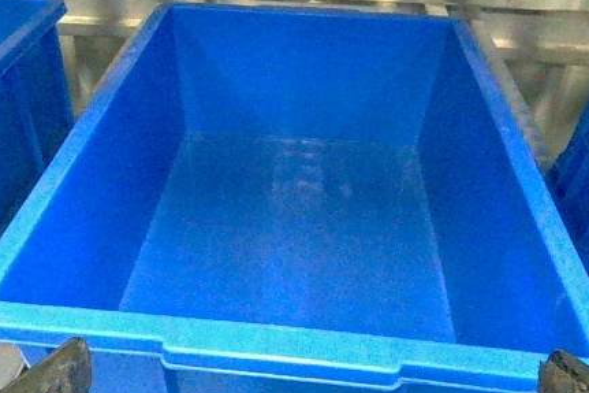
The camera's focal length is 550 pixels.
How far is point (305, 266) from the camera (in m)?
0.56
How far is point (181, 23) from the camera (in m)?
0.66
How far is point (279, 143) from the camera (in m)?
0.74
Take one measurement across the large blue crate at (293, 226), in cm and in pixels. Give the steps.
Actual size ≈ 34.2 cm
Edge pixels: (23, 210), (579, 263)
Size in pixels = sqrt((579 - 23)^2 + (263 - 210)^2) = 559 px
